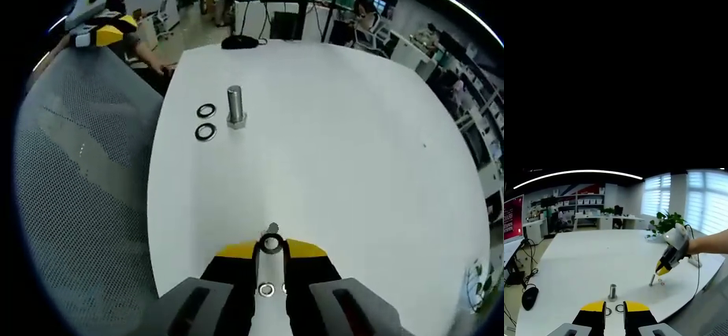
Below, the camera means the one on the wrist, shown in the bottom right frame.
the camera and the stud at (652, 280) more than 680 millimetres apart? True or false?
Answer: false
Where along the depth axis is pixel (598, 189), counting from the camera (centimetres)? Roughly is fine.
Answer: 485
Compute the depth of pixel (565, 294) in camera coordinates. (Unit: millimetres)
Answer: 320
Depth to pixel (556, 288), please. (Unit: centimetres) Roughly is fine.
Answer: 34
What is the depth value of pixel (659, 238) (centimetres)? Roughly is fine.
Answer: 107
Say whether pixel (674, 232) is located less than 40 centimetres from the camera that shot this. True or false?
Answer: true
